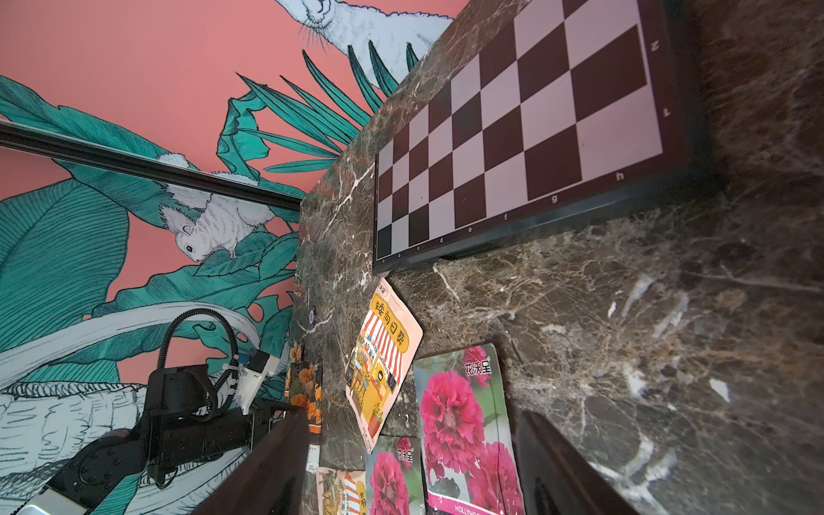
left or right for the chequered board at [545, 122]
(1) right (2) left
Answer: 1
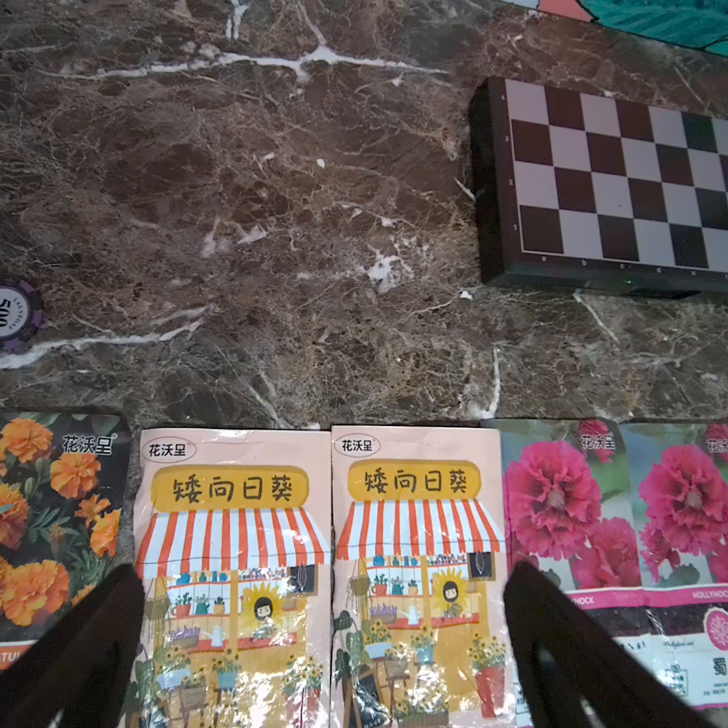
left or right for the magenta-flower seed packet at [721, 645]
(1) left (2) right
Answer: 2
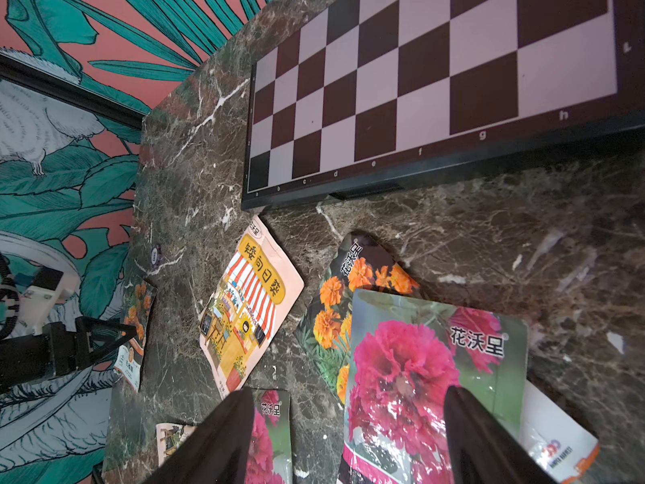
left or right for the shop packet at [426, 347]
(1) right (2) left
Answer: 1
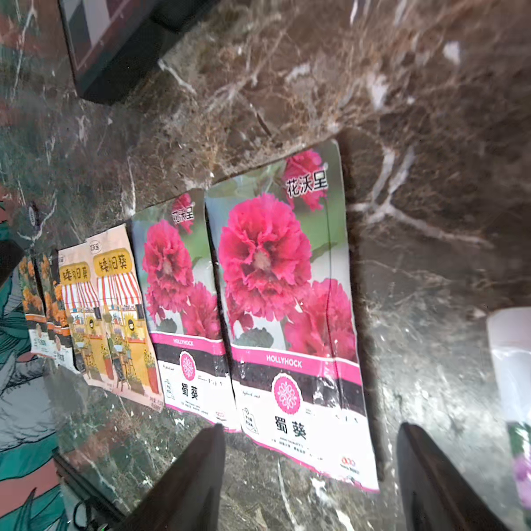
left or right for the packet at [275, 211]
(1) left (2) right
Answer: 1
